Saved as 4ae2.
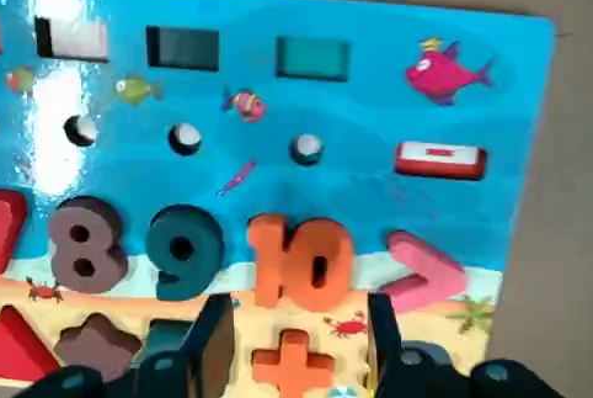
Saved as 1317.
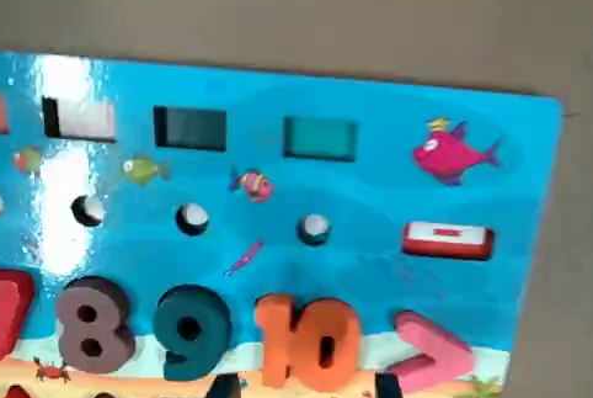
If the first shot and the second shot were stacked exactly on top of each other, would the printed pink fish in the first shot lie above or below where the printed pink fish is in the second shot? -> above
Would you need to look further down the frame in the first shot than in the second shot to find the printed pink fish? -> no
